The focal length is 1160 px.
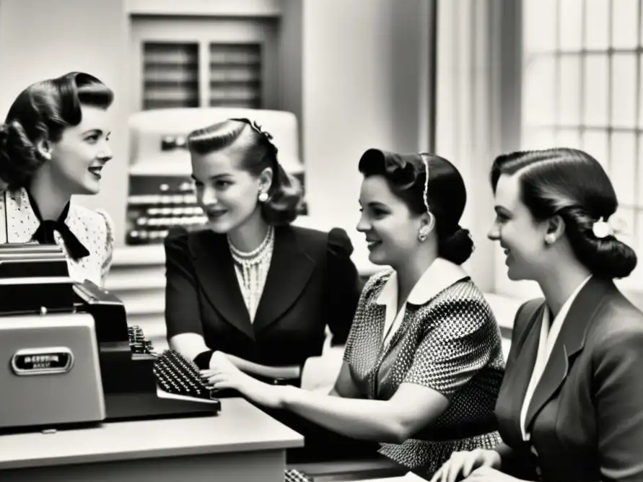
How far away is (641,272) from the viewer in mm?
3843

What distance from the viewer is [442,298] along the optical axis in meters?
2.65

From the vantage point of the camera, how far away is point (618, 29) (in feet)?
13.0

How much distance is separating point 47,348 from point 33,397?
3.6 inches

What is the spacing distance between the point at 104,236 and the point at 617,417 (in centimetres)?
181

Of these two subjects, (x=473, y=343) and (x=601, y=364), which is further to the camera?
(x=473, y=343)

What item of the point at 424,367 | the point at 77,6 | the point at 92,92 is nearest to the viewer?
the point at 424,367

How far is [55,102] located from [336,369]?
5.01 ft

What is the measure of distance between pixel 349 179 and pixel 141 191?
3.03 feet

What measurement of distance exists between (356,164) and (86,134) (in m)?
2.21

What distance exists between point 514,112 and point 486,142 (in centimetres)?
18

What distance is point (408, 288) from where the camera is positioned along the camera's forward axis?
2780 millimetres

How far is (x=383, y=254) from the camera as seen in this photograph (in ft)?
9.08

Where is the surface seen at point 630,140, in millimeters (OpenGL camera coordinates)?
(1047, 341, -3906)

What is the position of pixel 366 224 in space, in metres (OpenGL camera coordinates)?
(0.11, 0.04, -2.78)

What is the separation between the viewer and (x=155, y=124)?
489 cm

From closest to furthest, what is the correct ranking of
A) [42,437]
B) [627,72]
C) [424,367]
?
[42,437], [424,367], [627,72]

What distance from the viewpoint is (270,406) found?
2.64 m

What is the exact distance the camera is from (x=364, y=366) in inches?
111

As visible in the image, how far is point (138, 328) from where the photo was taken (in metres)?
2.78

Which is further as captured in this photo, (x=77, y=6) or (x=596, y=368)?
(x=77, y=6)

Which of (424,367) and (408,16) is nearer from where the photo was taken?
(424,367)

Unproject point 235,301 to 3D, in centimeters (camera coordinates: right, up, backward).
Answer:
(-24, -17, -322)
